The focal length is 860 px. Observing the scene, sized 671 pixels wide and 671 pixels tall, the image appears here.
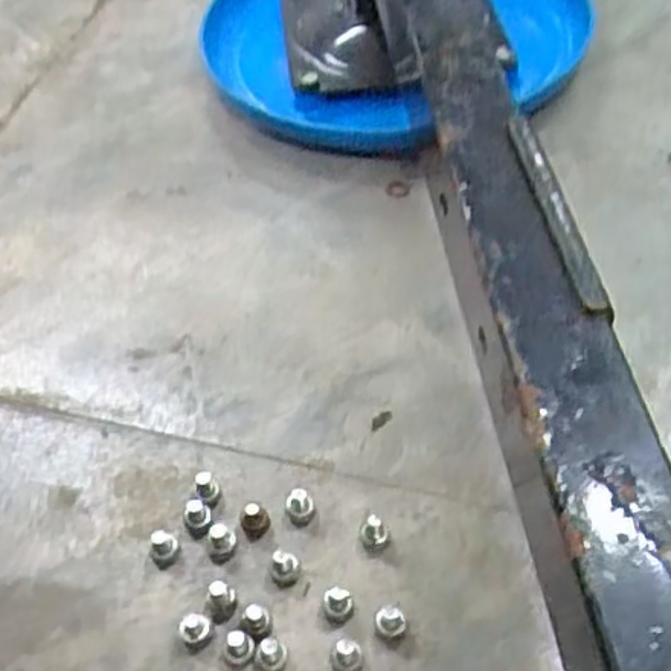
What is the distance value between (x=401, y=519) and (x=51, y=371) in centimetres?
22.3

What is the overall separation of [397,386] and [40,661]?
22.5 centimetres

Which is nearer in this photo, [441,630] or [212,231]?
[441,630]

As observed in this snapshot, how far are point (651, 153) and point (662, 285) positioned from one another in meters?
0.126

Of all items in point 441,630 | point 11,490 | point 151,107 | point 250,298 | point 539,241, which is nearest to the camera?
point 539,241

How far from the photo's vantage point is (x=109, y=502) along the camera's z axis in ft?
1.422

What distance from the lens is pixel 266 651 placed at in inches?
14.37

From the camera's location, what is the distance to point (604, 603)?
254 mm

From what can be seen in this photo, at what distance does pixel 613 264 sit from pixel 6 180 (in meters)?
0.421

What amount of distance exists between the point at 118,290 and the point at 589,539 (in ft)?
1.164

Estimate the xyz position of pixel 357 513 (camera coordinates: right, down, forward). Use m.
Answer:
(0.011, 0.087, 0.423)

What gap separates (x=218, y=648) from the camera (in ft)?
1.257

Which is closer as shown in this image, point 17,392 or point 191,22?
point 17,392

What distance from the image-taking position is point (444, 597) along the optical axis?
397 millimetres

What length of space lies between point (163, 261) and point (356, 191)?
140 millimetres

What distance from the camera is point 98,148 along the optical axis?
62.5cm

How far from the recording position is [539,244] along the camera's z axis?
13.65 inches

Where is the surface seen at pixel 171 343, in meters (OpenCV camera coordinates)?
(-0.097, 0.005, 0.502)

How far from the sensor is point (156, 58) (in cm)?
69.5

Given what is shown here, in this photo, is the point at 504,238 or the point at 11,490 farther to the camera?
the point at 11,490

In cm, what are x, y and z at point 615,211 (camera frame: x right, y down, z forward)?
(17.9, -8.0, 55.7)

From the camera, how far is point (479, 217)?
362mm

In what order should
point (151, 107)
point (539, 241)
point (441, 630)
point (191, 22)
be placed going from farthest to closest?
point (191, 22)
point (151, 107)
point (441, 630)
point (539, 241)
